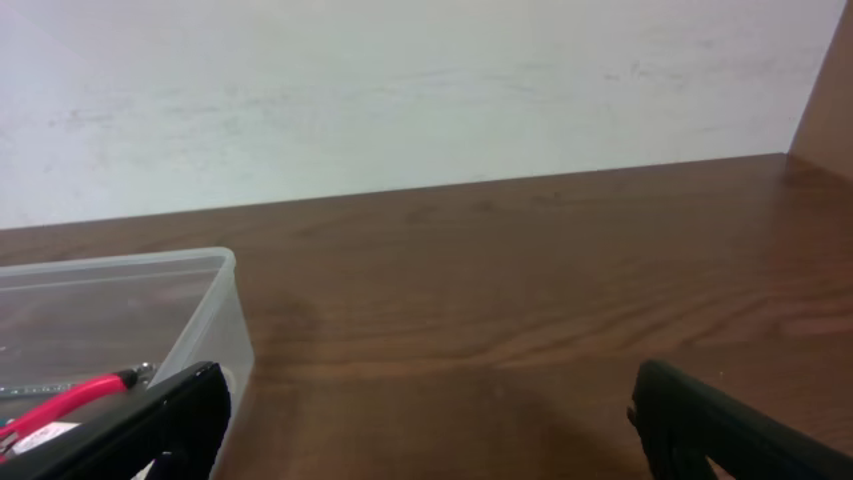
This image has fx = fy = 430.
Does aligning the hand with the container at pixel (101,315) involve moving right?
no
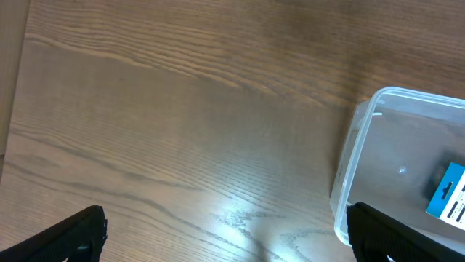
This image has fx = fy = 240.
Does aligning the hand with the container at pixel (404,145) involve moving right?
yes
